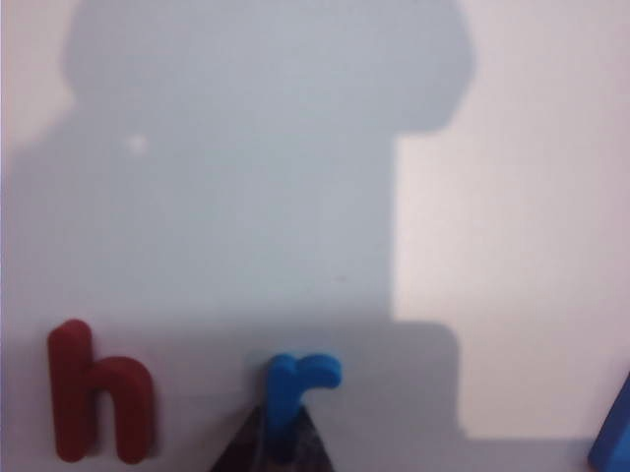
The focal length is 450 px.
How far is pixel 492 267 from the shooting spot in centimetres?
9.9

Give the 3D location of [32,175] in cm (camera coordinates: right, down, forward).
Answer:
(-6.2, -1.3, 9.7)

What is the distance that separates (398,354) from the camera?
0.335ft

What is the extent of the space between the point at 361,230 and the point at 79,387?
0.072 meters

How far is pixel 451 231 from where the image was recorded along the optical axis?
0.320 feet

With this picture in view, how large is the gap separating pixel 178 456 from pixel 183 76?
0.087 meters

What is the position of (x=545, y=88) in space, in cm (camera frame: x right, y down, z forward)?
(4.6, -3.0, 9.3)

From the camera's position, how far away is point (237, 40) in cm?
9.2

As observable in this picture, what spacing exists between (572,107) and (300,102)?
0.056m

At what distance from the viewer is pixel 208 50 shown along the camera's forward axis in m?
0.092

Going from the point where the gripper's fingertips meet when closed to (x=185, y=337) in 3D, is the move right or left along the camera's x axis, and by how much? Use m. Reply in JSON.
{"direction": "left", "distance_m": 0.022}

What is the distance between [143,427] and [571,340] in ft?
0.323

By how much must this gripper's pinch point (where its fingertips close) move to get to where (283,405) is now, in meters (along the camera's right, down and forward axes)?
(0.001, 0.000, 0.003)

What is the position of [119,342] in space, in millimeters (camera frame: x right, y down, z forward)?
(-46, 25, 102)

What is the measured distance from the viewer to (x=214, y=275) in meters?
0.100

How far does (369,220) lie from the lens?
97mm

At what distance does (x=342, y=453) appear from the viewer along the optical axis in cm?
10.6

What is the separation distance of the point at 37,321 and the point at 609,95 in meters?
0.133

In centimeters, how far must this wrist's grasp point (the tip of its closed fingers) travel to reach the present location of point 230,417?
1.6

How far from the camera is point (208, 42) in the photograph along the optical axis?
92 mm

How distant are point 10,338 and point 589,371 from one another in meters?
0.132
